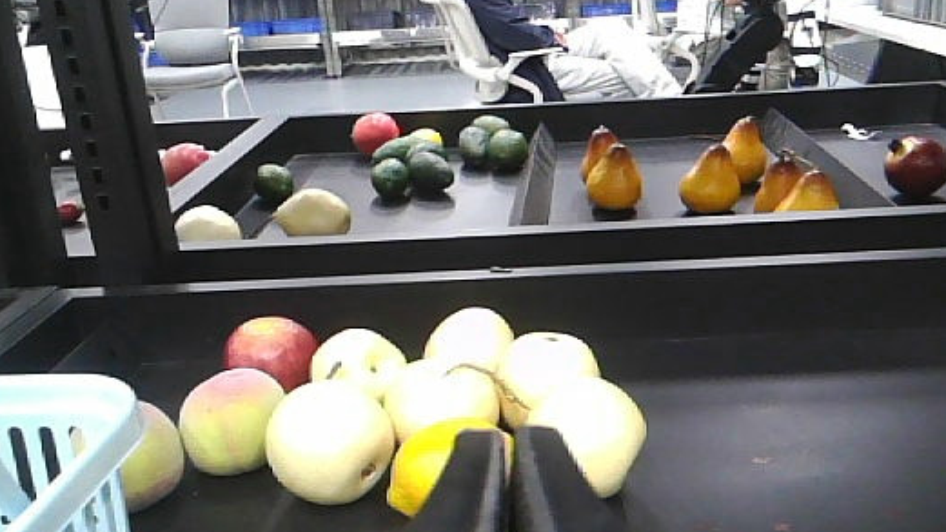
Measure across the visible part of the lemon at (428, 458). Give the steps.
True size ~ 7.3 cm
Edges: (387, 501), (468, 418)
Size in the image = sqrt((468 - 387)**2 + (501 - 418)**2) = 116 px
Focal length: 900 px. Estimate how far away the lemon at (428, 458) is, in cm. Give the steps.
Depth = focal length * true size / size in the image = 900 * 7.3 / 116 = 56.6 cm
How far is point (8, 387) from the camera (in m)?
0.476
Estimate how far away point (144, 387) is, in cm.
80.6
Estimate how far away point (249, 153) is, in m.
1.343
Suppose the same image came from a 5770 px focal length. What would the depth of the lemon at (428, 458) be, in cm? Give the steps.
Depth = focal length * true size / size in the image = 5770 * 7.3 / 116 = 363.1 cm
